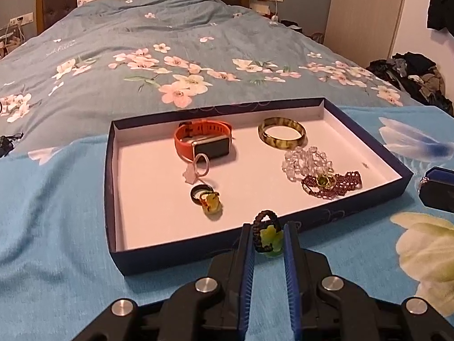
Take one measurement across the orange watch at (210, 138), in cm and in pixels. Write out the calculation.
True span ≈ 6.2 cm
Endpoints: (174, 142), (231, 137)
Span in the image = √((231 − 174)² + (142 − 137)²) = 57 px
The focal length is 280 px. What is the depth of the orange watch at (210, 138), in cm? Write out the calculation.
Distance = focal length × true span ÷ span in the image = 280 × 6.2 ÷ 57 = 30.5 cm
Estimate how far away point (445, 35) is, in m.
1.376
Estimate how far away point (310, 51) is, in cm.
110.4
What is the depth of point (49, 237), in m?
0.179
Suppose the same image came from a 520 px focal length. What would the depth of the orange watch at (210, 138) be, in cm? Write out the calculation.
Distance = focal length × true span ÷ span in the image = 520 × 6.2 ÷ 57 = 56.6 cm
